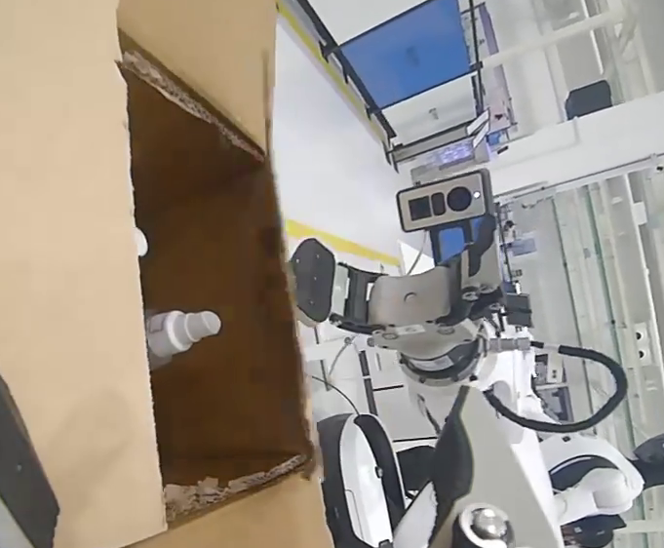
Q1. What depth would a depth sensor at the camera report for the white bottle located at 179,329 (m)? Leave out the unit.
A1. 0.272

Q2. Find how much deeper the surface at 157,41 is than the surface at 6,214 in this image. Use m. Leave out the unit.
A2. 0.116

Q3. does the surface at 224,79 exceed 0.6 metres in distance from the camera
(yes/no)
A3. no

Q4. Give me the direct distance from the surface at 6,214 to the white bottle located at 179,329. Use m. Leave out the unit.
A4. 0.144

